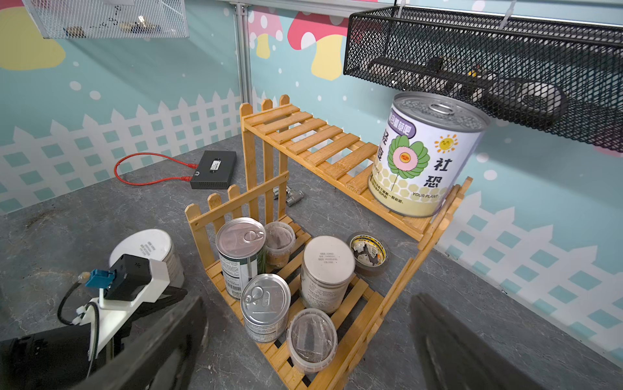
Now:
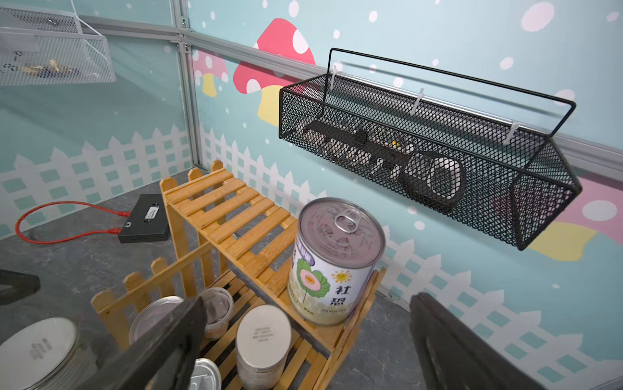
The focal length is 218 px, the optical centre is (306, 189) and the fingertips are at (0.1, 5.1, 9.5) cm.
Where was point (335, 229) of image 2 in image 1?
[431, 110]
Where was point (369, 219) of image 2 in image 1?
[465, 109]
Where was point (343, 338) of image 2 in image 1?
[433, 227]
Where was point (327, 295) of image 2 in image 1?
[424, 173]
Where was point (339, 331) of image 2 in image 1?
[426, 223]
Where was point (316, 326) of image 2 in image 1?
[403, 217]
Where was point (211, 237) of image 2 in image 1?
[289, 149]
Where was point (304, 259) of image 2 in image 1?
[401, 135]
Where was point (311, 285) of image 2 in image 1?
[405, 164]
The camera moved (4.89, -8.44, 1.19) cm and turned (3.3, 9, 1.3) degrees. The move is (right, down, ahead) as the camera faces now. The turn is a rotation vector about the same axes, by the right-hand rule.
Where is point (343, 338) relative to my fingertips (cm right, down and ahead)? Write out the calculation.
In image 1: (433, 227)
Lens distortion: small, but non-square pixels can throw off triangulation
Depth by eye ~ 20.0 cm
Right of the camera ~ 3.4 cm
Down from the camera ~ 12.8 cm
From the fingertips = (right, down, depth) - fingertips = (3.4, 12.8, 20.0) - (0.1, 5.1, 9.5) = (3.3, 7.7, 10.5) cm
If I closed now, would that point be between the fingertips? no
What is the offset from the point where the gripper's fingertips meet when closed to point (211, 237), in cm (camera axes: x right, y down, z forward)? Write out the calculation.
In image 1: (289, 149)
Lens distortion: small, but non-square pixels can throw off triangulation
Depth by eye ~ 26.3 cm
Right of the camera ~ -11.5 cm
Down from the camera ~ 5.4 cm
From the fingertips = (right, down, depth) - fingertips = (-11.5, 5.4, 26.3) - (0.1, 5.1, 9.5) = (-11.6, 0.3, 16.8) cm
If I closed now, would that point be between the fingertips? no
